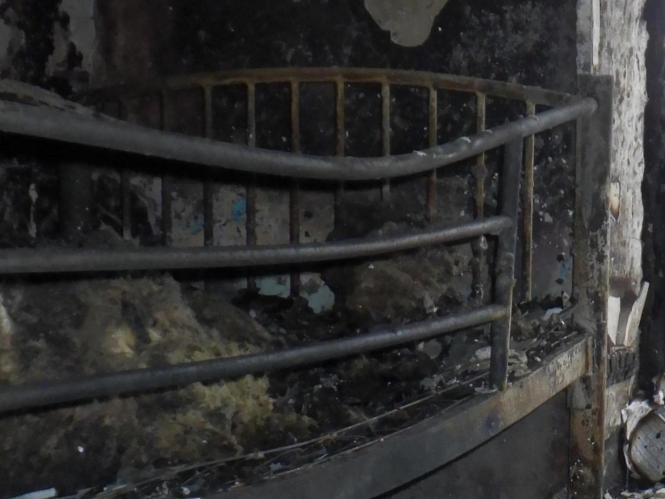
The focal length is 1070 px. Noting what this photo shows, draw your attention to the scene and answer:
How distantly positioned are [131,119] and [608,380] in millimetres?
1514

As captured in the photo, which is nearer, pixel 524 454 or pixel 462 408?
pixel 462 408

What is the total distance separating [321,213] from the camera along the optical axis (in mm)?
2890

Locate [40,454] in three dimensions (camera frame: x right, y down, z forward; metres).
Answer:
(-0.44, 0.32, 1.75)

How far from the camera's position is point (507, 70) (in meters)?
2.64

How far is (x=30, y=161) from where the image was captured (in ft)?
10.0

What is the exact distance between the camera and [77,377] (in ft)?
4.20

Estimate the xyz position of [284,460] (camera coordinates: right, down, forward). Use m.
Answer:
(-0.07, 0.34, 1.76)

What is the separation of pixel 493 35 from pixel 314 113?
527 millimetres

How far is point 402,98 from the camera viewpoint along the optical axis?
279 centimetres

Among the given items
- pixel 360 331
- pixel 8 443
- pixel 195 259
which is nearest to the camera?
pixel 195 259

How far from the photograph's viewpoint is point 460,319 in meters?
1.86

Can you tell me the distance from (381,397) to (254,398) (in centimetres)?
27

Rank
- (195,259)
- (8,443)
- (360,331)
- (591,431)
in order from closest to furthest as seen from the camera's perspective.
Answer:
1. (195,259)
2. (8,443)
3. (360,331)
4. (591,431)

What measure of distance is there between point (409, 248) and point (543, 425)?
85 centimetres

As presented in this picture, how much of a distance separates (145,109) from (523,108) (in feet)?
3.27

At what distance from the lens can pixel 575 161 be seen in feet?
8.17

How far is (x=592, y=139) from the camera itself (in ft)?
8.02

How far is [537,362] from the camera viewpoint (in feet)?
7.32

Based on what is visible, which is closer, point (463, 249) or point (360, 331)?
point (360, 331)

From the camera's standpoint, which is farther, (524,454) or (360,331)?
(524,454)

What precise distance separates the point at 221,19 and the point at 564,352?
133cm

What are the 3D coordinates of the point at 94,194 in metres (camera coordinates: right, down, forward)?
(-0.64, -0.15, 3.08)
